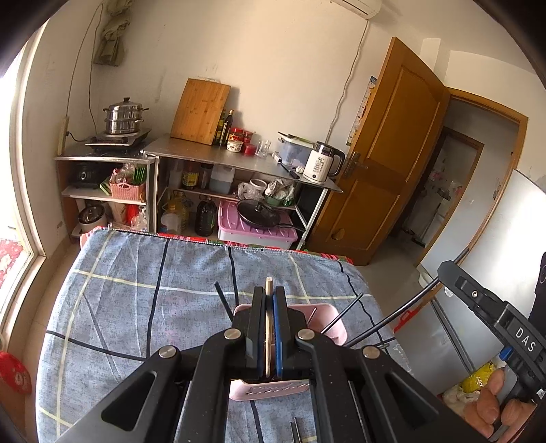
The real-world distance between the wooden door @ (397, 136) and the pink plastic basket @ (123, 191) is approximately 183 centimetres.
